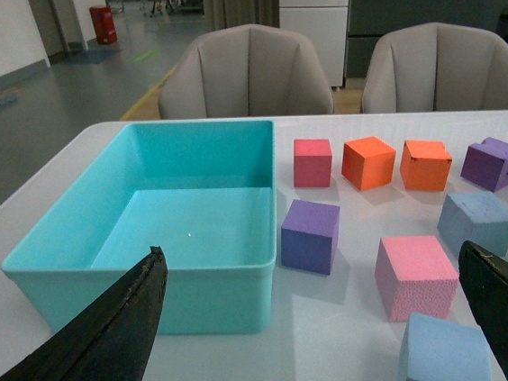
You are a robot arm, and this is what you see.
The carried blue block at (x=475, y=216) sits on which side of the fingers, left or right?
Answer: right
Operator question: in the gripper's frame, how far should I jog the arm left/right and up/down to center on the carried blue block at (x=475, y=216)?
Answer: right 228 mm and down 184 mm
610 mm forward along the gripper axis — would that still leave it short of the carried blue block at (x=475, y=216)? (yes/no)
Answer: no
